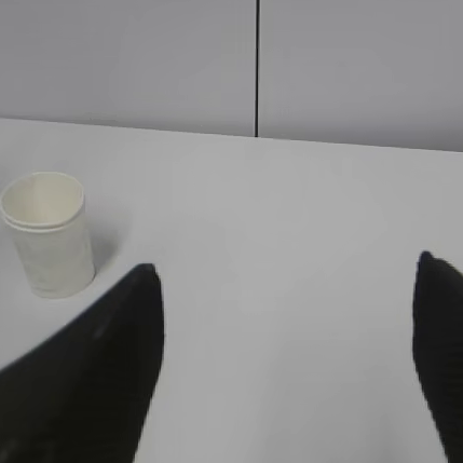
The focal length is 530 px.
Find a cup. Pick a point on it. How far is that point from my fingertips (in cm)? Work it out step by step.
Where the fingertips would meet: pixel (287, 295), depth ≈ 12.1 cm
Cup: pixel (48, 230), depth ≈ 41.3 cm
Ahead = object depth − fingertip depth = 41.3 − 12.1 = 29.2 cm
Right of the fingertips ≈ -18.9 cm
Down from the fingertips ≈ 1.0 cm
Total distance = √(ahead² + right² + down²) = √(29.2² + (-18.9)² + 1.0²) = 34.8 cm
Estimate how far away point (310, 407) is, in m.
0.39
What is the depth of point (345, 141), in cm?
76.6
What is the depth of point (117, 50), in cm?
69.0
